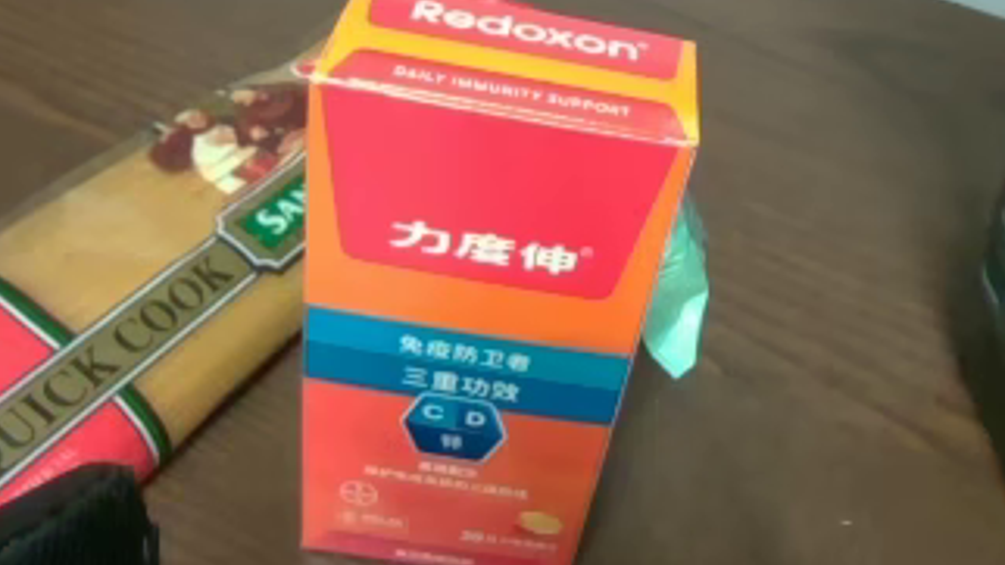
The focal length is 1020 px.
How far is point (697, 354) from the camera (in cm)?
33.8
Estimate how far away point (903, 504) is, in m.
0.305
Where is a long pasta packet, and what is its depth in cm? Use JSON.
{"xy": [42, 354], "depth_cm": 24.6}
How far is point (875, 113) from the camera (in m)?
0.484
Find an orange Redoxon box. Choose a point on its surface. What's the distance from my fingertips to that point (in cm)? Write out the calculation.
Where the fingertips would meet: pixel (630, 526), depth ≈ 9.5 cm
Orange Redoxon box: pixel (494, 276), depth ≈ 19.6 cm
Forward = object depth - fingertip depth = 19.6 - 9.5 = 10.1 cm
Right of the fingertips ≈ -2.7 cm
Down from the fingertips ≈ -1.3 cm
Total distance = sqrt(forward^2 + right^2 + down^2) = sqrt(10.1^2 + (-2.7)^2 + (-1.3)^2) = 10.5 cm
